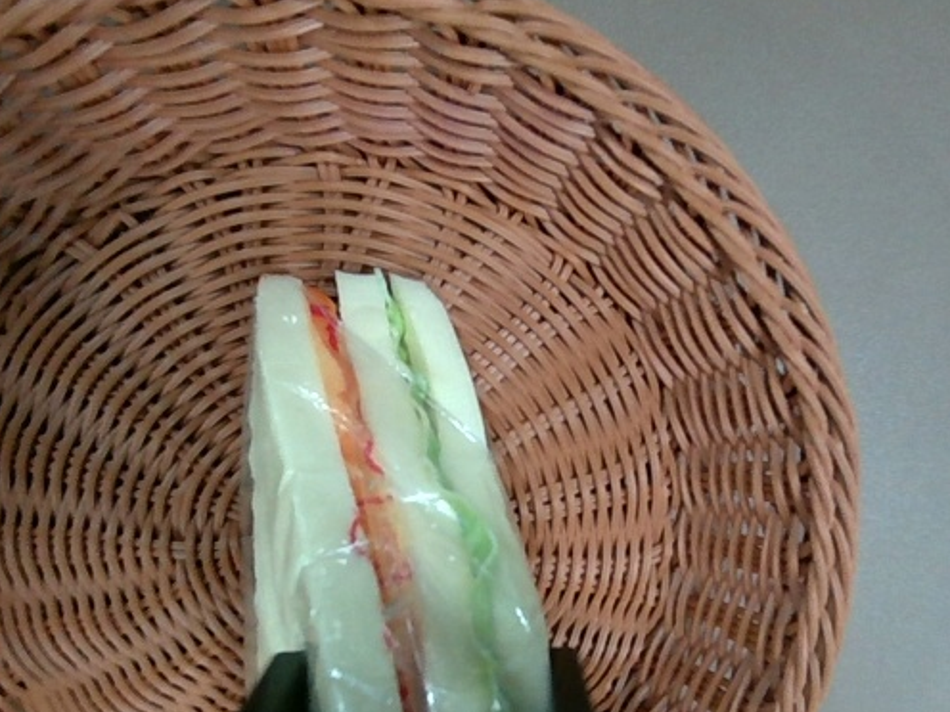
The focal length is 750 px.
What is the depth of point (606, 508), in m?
0.230
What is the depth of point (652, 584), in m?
0.239
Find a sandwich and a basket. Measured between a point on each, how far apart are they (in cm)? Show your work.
Sandwich: pixel (393, 573), depth ~ 15.0 cm
Basket: pixel (146, 136), depth ~ 18.8 cm
Difference in the image plane ~ 12.5 cm
Depth difference = 18.8 - 15.0 = 3.8 cm
Straight-line distance = sqrt(difference in the image plane**2 + depth difference**2) = sqrt(12.5**2 + 3.8**2) = 13.1 cm
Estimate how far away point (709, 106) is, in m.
0.223
